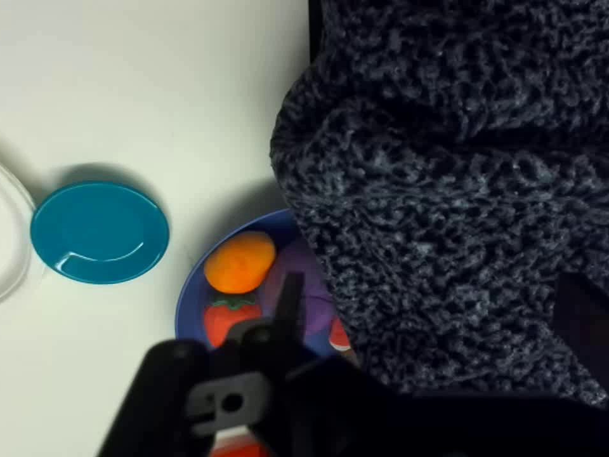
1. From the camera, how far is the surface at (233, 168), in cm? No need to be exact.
38
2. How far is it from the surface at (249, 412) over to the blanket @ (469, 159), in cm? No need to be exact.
17
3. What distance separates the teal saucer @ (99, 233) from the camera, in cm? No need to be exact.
39
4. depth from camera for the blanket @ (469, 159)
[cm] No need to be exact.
24
